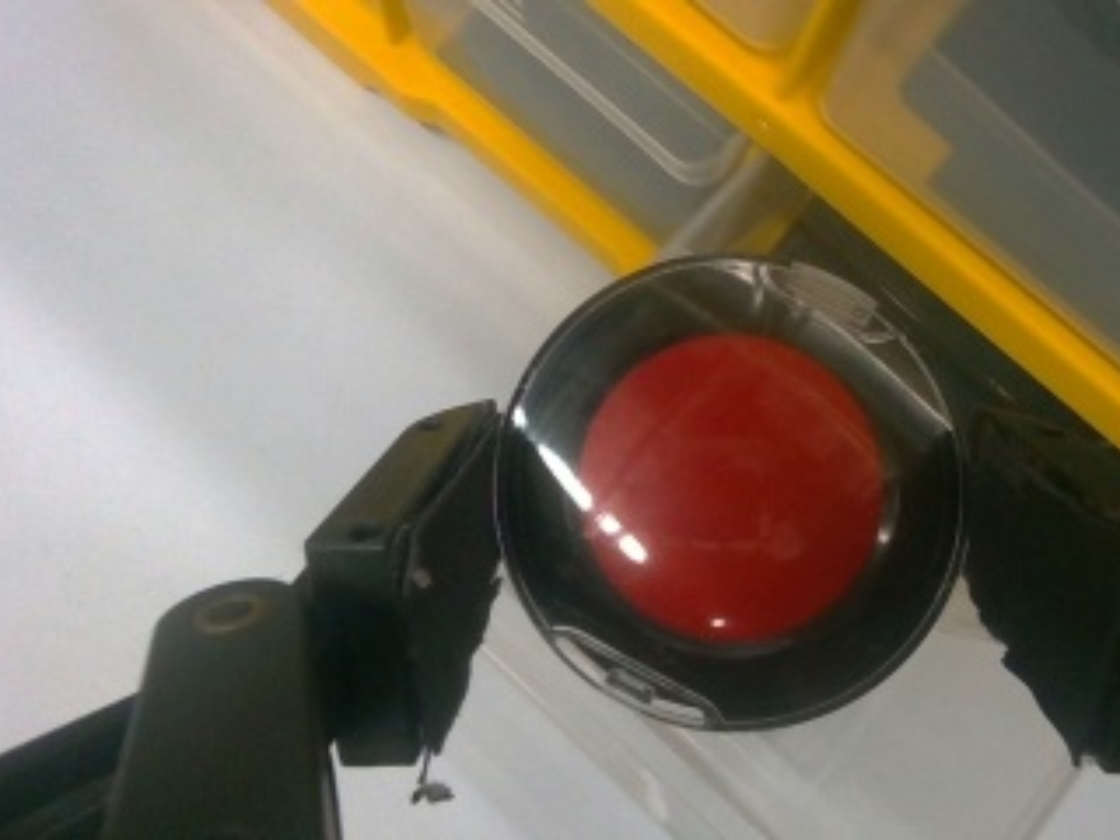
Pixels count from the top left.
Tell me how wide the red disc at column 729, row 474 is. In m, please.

The red disc at column 729, row 474: about 0.032 metres.

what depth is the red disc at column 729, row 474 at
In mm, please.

I'd say 83 millimetres.

